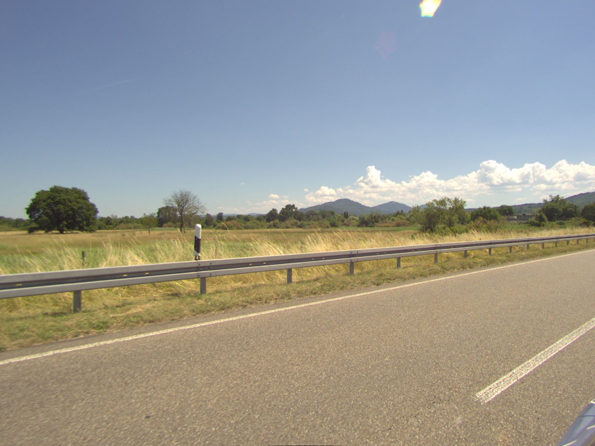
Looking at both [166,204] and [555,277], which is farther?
[166,204]

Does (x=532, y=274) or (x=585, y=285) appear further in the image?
(x=532, y=274)

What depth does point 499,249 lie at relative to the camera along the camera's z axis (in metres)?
15.3

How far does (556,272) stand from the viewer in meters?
10.2

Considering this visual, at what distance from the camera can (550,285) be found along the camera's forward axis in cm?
814

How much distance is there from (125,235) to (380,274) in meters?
78.5

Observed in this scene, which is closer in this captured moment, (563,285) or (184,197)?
(563,285)

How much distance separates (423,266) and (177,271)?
23.4 feet

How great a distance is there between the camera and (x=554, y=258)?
13940 mm

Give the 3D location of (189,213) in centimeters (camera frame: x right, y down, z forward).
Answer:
(-2339, -201, 8021)

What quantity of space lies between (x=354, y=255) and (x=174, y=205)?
74.7 metres

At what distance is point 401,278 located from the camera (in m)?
9.22

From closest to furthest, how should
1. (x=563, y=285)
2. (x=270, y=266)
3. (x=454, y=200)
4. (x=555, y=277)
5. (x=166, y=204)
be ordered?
(x=270, y=266)
(x=563, y=285)
(x=555, y=277)
(x=454, y=200)
(x=166, y=204)

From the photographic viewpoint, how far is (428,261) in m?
12.0

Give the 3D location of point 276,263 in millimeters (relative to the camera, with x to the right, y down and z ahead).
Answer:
(-428, 809, 7751)

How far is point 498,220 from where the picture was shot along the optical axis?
1804 inches

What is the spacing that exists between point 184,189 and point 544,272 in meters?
75.4

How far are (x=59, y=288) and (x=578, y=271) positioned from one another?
1245cm

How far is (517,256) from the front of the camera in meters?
14.1

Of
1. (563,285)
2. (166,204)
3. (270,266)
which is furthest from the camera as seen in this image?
(166,204)

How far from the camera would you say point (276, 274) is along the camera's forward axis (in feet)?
32.4

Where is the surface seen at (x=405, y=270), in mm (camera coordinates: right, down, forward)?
(2908, 1233, 9859)

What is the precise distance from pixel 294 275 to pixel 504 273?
19.0ft
